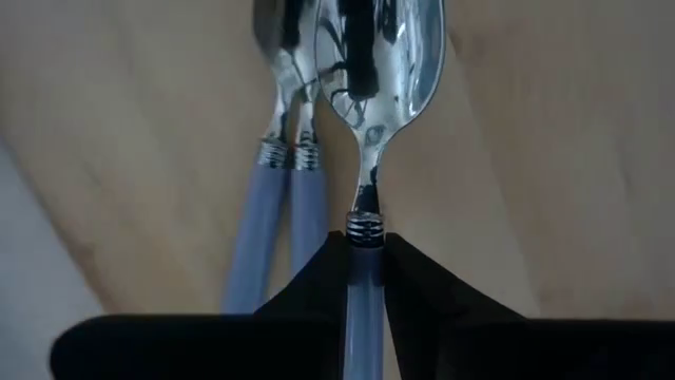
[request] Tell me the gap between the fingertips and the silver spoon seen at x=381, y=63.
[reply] 5.7 centimetres.
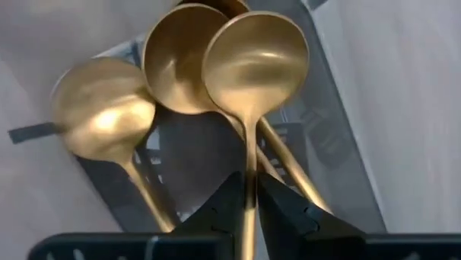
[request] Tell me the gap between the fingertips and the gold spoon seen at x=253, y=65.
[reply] 4.9 centimetres.
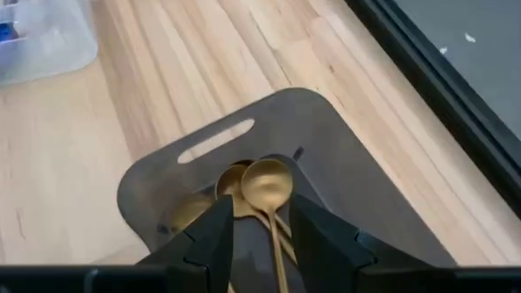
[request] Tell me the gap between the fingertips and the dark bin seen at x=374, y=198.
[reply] 17.9 centimetres.
